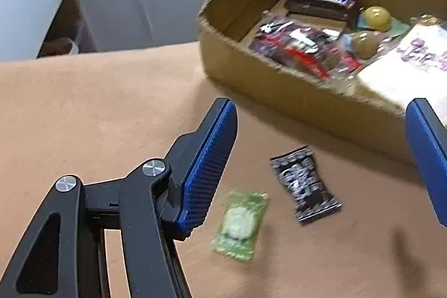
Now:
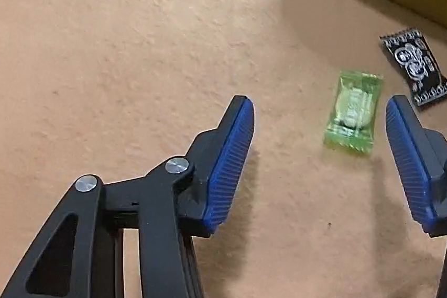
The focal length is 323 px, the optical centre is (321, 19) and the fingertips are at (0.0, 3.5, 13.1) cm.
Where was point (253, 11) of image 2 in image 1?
[165, 135]
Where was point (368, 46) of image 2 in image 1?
[260, 166]
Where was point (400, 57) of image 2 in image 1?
[285, 178]
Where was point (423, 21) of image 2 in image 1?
[320, 136]
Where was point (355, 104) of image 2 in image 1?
[238, 220]
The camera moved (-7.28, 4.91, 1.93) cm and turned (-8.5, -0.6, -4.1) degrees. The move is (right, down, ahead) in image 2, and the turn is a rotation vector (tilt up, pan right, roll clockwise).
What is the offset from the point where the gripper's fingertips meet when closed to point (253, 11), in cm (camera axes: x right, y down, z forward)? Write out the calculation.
Match in image 1: (165, 135)
Lens distortion: too large to triangulate
Estimated depth ≈ 19.3 cm
Right of the camera = (x - centre x) · depth / focal length = (253 - 321) · 19.3 / 323 = -4.1 cm
Down from the camera = (y - centre y) · depth / focal length = (11 - 19) · 19.3 / 323 = -0.5 cm
Offset = (right, down, depth) - fingertips = (-4.1, -0.5, 19.3) - (0.0, 3.5, 13.1) = (-4.1, -4.0, 6.2) cm
Between the fingers? no
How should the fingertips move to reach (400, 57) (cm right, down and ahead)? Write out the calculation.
Match in image 1: (285, 178)
Lens distortion: large, but it has little effect on this depth
Corrected for the turn = (285, 178) rotated by (8.5, 0.6, 4.1) degrees = (281, 119)
Shift in x = 281 - 400 = -119 px
Pixels from centre = 281 - 321 = -40 px
Depth = (focal length · move right - pixels from centre · move ahead) / shift = (323 · (-7.28) - (-40) · 1.93) / (-119) = (-2351.44 - (-77.2)) / (-119) = -2274.24 / (-119) = 19.1 cm
Right of the camera = (x - centre x) · depth / focal length = (400 - 321) · 19.1 / 323 = 4.7 cm
Down from the camera = (y - centre y) · depth / focal length = (57 - 19) · 19.1 / 323 = 2.2 cm
Offset = (right, down, depth) - fingertips = (4.7, 2.2, 19.1) - (0.0, 3.5, 13.1) = (4.7, -1.3, 6.0) cm
Between the fingers? no
